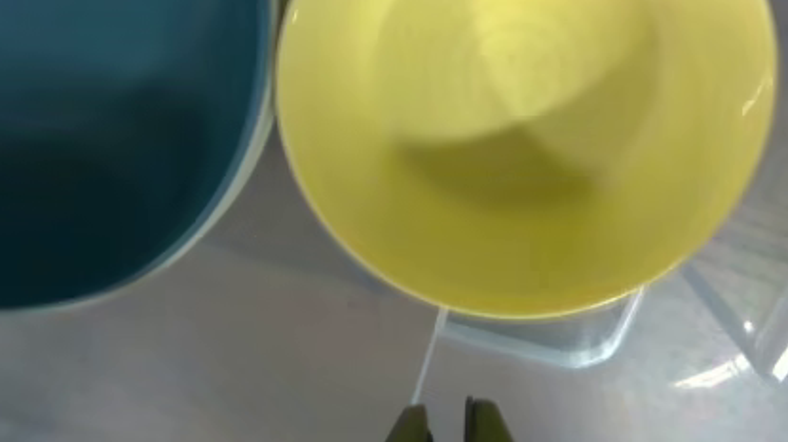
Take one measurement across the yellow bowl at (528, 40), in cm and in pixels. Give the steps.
True size ~ 12.6 cm
Edge pixels: (278, 95), (771, 95)
Size in the image = 771 - 278 = 493 px
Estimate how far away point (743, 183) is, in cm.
16.1
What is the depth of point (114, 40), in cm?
19.9
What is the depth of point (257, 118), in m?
0.162
